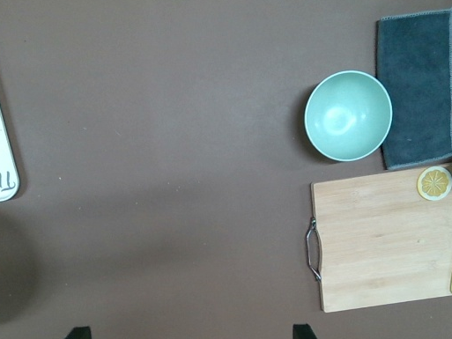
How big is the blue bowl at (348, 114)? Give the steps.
Actual size ~ 13.4 cm
Edge pixels: (348, 70), (348, 160)
Apparent size = 160 - 70 = 90 px
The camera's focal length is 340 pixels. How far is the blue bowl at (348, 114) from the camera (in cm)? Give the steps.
Distance = focal length * actual size / apparent size = 340 * 13.4 / 90 = 50.6 cm
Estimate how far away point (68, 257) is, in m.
0.599
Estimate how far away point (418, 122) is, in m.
0.564
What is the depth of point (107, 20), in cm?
53.5
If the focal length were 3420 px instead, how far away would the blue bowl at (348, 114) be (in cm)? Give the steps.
Distance = focal length * actual size / apparent size = 3420 * 13.4 / 90 = 509.2 cm
